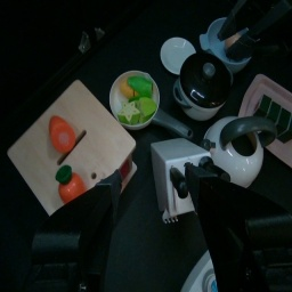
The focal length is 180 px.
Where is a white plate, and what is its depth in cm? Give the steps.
Position in the image: (177, 51)
Opposite edges: (165, 67), (185, 39)
Size in pixels = sqrt((185 - 165)^2 + (67 - 39)^2) = 34 px
Real size: about 8.6 cm
Distance from the camera = focal length * real size / size in pixels = 180 * 8.6 / 34 = 45.5 cm
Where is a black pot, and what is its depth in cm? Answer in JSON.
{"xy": [207, 82], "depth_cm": 35.0}
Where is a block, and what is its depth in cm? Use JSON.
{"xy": [167, 171], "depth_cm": 24.0}
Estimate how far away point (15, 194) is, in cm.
35.0
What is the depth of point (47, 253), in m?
0.069
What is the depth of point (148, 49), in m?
0.454
